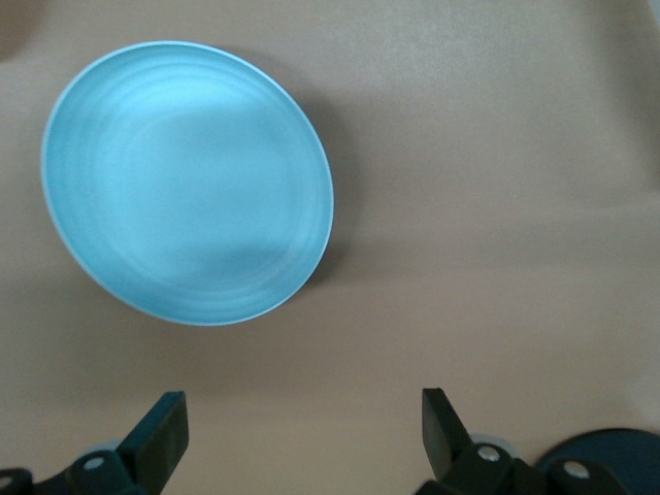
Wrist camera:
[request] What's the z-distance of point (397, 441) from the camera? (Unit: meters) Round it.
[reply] Close to 0.38 m.
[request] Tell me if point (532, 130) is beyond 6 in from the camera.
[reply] yes
